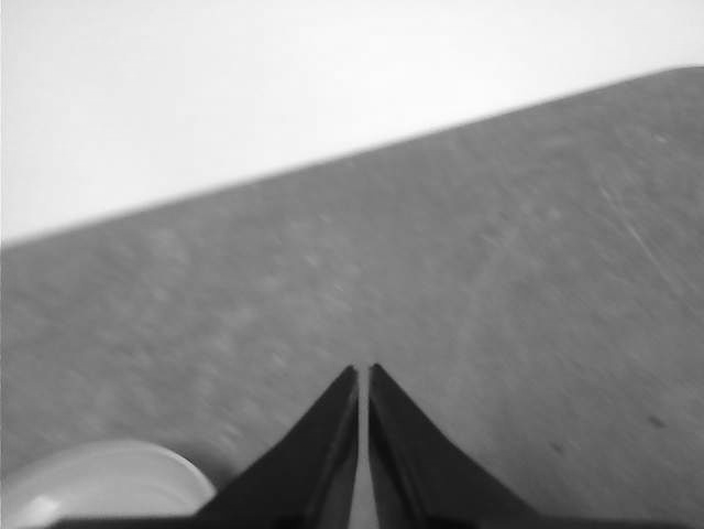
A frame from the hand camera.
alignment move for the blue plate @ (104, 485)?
left 152 mm, down 157 mm
